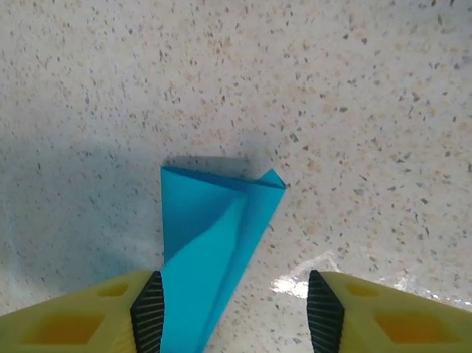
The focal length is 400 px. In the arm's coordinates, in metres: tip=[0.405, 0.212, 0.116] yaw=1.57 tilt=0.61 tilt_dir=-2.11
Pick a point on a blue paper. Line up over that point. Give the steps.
Blue paper: at (218, 215)
Going straight down, the gripper lands at: (354, 184)
Offset right in the picture ≈ -0.072 m
Offset up in the picture ≈ -0.026 m
Picture right, in the arm's axes = (cos(yaw), sin(yaw)) = (cos(1.57), sin(1.57)) = (0.001, 1.000)
Picture up, in the arm's axes = (-sin(yaw), cos(yaw)) = (-1.000, 0.001)
Move = offset right · picture right + offset up · picture up = -0.072 · (0.001, 1.000) + (-0.026) · (-1.000, 0.001) = (0.026, -0.072) m
Goal = tip + move = (0.405, 0.212) + (0.026, -0.072) = (0.431, 0.140) m
Distance to move = √(0.026² + (-0.072)²) = 0.077 m
Lined up before the move (within 0.02 m)? 0.077 ≥ 0.02, so no
